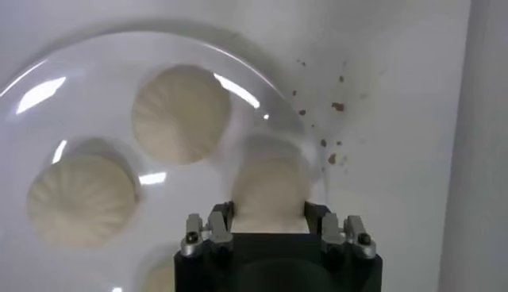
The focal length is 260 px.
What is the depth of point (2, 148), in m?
0.220
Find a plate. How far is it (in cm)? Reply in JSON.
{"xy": [66, 101], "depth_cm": 22.9}
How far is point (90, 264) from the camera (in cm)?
25.4
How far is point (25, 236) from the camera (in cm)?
23.8
